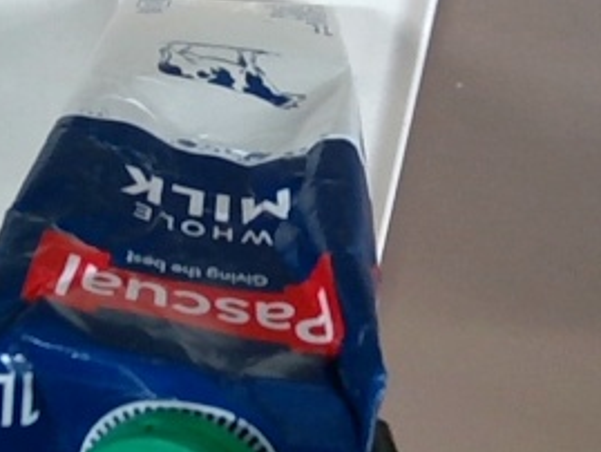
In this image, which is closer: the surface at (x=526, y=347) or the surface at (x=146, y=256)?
The surface at (x=146, y=256)
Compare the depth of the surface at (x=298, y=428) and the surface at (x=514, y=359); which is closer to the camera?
The surface at (x=298, y=428)
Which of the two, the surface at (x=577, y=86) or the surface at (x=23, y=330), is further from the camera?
The surface at (x=577, y=86)
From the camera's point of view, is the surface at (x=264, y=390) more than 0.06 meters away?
Yes
